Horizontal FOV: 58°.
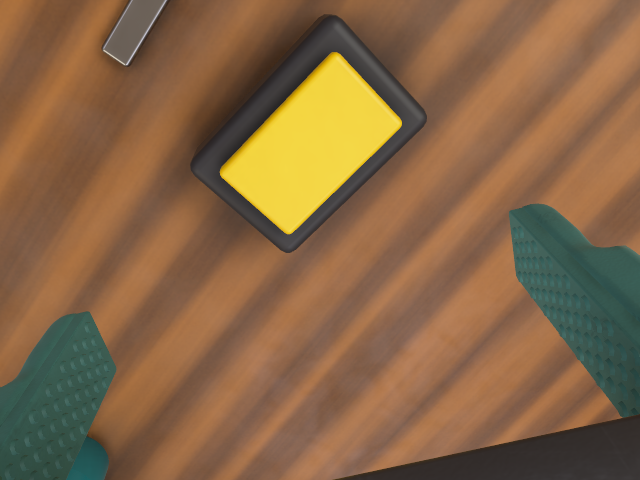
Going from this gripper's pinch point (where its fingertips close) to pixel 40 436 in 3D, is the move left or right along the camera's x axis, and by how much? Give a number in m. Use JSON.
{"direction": "left", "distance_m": 0.053}

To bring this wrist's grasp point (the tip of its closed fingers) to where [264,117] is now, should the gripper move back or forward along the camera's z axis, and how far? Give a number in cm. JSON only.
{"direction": "forward", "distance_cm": 19.1}

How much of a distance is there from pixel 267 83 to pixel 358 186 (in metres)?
0.09

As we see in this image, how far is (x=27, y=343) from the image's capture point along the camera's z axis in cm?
43.6

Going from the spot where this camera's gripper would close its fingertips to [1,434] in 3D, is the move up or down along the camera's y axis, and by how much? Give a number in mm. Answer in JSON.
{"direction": "down", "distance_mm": 23}

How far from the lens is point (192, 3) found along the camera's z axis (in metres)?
0.36

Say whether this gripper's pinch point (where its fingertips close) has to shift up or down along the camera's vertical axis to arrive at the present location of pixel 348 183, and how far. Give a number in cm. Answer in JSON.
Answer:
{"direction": "up", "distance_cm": 5.0}

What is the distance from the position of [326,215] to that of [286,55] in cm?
10.2

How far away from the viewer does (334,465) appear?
1.671ft

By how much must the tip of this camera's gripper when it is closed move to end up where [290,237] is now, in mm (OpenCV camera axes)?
(-15, -16, 222)

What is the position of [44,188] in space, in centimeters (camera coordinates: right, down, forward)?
(-18.8, -3.5, 39.2)

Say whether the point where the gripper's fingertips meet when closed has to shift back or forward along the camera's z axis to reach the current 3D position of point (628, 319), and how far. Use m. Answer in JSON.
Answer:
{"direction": "back", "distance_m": 0.056}

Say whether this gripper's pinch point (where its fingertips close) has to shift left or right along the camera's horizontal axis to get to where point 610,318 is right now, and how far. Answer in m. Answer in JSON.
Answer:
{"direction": "right", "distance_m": 0.054}

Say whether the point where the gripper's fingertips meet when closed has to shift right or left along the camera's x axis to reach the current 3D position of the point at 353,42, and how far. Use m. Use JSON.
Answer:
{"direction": "right", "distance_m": 0.024}

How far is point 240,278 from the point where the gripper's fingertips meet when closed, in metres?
0.29

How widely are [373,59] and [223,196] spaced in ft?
0.41

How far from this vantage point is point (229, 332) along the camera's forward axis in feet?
1.47

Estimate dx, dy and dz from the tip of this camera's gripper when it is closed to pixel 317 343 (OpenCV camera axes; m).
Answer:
(0.002, 0.069, 0.308)

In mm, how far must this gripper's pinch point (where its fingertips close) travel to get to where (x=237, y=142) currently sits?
214

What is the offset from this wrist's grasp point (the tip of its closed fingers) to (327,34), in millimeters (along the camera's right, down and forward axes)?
(9, -132, 177)
